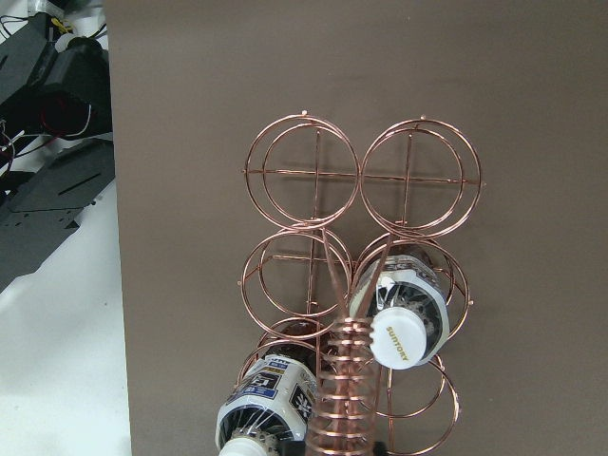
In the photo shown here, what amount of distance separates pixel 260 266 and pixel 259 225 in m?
0.043

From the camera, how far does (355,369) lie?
26.5 cm

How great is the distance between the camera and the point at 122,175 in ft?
1.559

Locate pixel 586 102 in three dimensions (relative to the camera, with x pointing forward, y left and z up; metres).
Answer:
(0.404, -0.259, 0.118)

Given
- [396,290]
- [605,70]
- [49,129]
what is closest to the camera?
[396,290]

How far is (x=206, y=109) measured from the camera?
17.99 inches

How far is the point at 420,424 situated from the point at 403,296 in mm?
227

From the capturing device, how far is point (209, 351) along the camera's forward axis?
1.570 ft

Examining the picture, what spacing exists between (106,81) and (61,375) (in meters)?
0.411

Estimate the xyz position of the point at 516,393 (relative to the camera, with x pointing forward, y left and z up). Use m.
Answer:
(0.434, -0.208, -0.161)

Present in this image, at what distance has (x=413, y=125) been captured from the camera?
0.428m

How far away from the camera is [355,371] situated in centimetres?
26.5

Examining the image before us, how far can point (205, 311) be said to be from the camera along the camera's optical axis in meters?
0.475

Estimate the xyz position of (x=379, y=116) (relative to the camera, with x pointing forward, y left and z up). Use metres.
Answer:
(0.432, -0.073, 0.112)

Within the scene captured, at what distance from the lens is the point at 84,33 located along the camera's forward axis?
569 mm

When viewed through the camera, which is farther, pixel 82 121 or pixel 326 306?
pixel 82 121

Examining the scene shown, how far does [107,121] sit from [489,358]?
497mm

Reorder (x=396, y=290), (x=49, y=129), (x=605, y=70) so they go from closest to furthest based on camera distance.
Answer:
(x=396, y=290) → (x=605, y=70) → (x=49, y=129)

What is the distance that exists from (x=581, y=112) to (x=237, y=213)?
34.2cm

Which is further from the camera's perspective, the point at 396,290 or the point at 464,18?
the point at 464,18

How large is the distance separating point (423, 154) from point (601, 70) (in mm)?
174

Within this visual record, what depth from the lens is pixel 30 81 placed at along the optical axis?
0.436 metres

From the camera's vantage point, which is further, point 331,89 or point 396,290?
point 331,89
